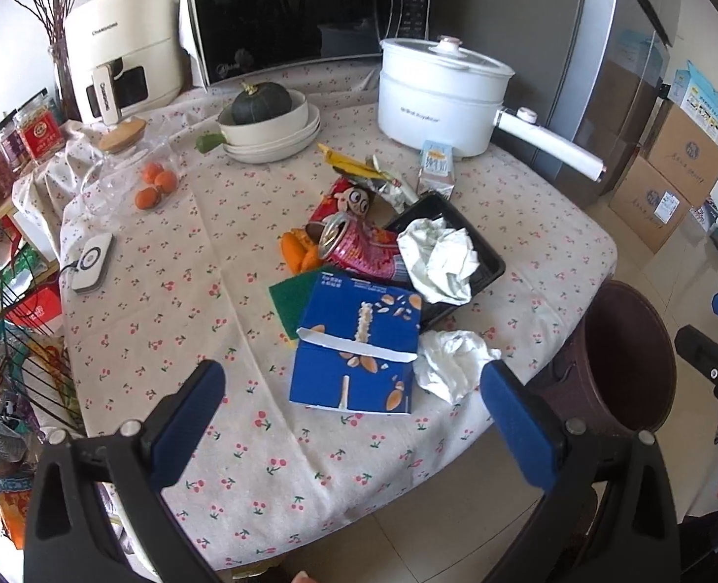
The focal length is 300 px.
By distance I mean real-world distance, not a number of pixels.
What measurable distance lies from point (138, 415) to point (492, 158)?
0.652 metres

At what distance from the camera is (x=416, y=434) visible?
0.745ft

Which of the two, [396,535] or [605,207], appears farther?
[605,207]

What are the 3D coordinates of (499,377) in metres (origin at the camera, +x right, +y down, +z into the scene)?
(0.049, 0.031, 0.095)

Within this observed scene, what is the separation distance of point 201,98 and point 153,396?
0.485 meters

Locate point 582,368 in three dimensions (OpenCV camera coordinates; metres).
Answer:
(0.279, 0.099, 0.294)

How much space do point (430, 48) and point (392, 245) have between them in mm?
379

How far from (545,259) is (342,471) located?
13.44 inches

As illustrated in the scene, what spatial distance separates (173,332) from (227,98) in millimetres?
426

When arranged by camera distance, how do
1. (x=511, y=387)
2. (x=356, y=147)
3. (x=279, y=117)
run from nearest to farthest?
(x=511, y=387) < (x=279, y=117) < (x=356, y=147)

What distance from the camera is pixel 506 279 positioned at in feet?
1.040

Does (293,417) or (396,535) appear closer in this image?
(293,417)

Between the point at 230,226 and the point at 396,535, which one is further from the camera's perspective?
the point at 396,535

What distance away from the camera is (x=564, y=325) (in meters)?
0.283

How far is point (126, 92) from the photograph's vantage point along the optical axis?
1.103 ft

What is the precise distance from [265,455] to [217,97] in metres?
0.553

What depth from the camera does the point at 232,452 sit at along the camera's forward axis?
215 millimetres

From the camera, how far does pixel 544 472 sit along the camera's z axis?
59mm

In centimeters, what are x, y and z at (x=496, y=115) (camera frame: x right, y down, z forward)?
(23.2, -28.7, 40.3)

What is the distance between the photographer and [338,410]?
0.765ft

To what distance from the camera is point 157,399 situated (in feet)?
0.757

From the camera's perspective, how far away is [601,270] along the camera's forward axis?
1.101 feet

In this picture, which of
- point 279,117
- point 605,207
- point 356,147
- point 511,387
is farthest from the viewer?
point 605,207
